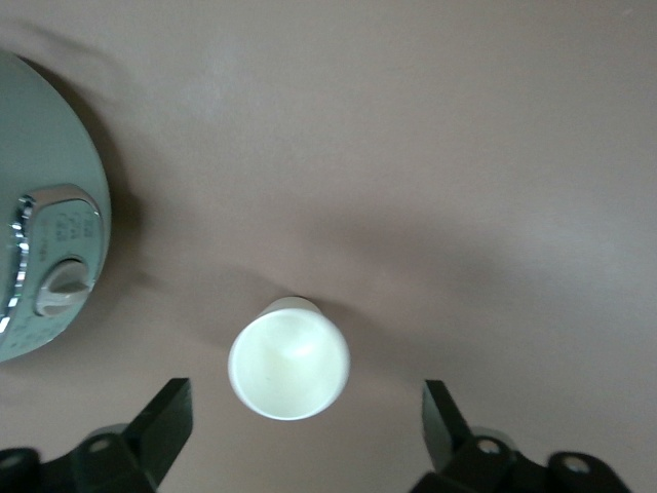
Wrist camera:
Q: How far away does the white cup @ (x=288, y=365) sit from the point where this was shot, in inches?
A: 11
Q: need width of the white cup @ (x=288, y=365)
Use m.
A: 0.08
